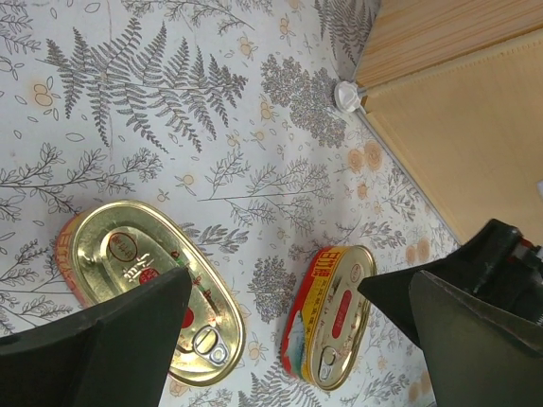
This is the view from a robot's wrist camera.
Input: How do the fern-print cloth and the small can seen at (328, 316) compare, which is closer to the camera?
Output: fern-print cloth
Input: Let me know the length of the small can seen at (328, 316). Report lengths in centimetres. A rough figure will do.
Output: 13
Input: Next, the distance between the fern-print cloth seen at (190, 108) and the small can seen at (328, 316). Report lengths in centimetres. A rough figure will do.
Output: 22
